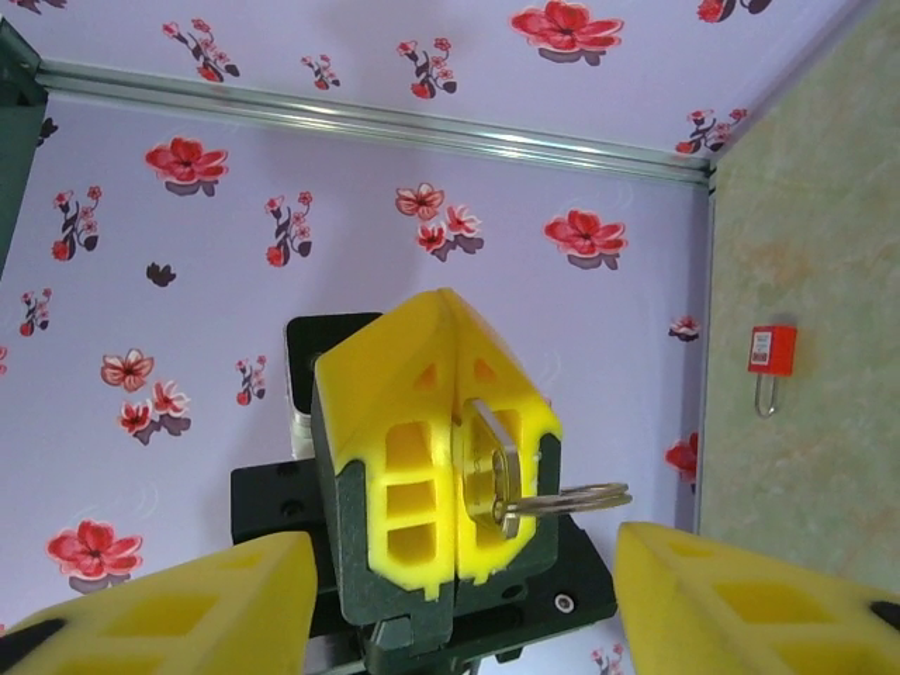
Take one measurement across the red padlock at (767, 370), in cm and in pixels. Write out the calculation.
Actual span ≈ 3.6 cm
Opposite edges: (749, 368), (790, 373)
Apparent span = √((790 − 749)² + (373 − 368)²) = 41 px
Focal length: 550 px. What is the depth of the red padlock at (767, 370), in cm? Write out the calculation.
Depth = focal length × actual span ÷ apparent span = 550 × 3.6 ÷ 41 = 48.3 cm
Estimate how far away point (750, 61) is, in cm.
58.6
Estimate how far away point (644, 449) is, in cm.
73.3
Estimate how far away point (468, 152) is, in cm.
79.6
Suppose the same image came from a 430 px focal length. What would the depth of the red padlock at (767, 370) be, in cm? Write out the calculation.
Depth = focal length × actual span ÷ apparent span = 430 × 3.6 ÷ 41 = 37.8 cm
